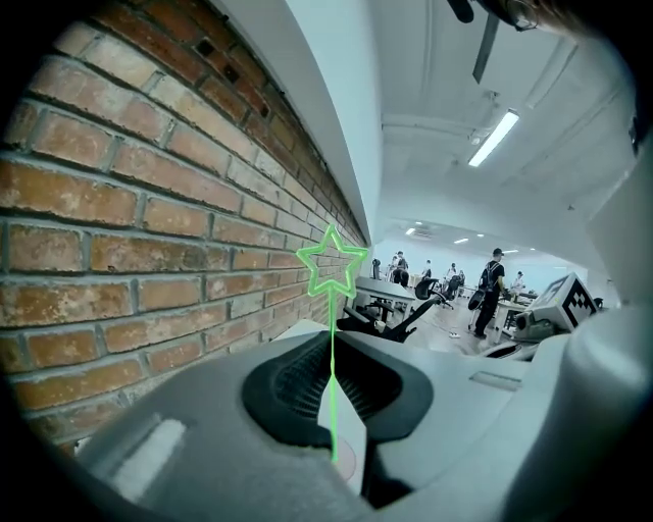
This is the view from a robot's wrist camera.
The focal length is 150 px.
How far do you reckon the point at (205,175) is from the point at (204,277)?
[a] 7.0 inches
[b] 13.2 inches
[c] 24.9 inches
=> a
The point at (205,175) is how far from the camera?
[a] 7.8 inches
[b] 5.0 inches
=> a
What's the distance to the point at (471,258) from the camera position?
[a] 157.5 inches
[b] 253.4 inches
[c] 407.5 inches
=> a
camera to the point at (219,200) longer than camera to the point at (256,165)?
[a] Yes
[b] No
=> b
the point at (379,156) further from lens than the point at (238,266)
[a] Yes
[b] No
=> a
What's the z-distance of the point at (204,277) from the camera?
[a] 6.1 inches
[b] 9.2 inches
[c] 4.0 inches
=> b
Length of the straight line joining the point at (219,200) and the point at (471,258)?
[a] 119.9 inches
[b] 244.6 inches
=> b
